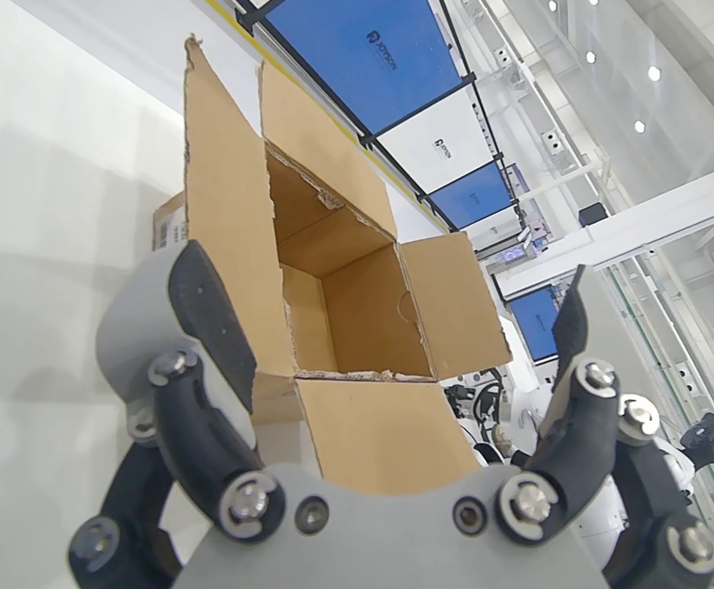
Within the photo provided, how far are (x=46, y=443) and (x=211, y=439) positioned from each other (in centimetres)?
29.9

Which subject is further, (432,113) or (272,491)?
(432,113)

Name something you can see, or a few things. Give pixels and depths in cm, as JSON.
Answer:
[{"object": "box", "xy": [367, 418], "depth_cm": 32.8}]

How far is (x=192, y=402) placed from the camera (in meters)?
0.08

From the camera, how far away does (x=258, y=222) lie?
305 mm

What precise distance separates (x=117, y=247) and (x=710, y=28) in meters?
6.01

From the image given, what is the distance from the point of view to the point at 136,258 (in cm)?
39.3

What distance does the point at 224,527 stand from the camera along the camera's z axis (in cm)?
6.2

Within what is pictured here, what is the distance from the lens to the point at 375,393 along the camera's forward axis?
35.8 centimetres

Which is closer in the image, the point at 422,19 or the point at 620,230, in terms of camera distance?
the point at 422,19

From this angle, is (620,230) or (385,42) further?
(620,230)

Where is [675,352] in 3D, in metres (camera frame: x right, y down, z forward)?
(5.122, 0.974, 5.612)

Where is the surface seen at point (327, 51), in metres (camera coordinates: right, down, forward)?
(-0.206, -1.647, 2.381)

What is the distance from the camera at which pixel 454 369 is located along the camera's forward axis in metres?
0.54

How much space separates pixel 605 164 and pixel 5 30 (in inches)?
277.02

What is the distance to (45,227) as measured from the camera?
1.079 ft

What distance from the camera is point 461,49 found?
2.51m

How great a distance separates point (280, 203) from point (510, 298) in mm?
6022
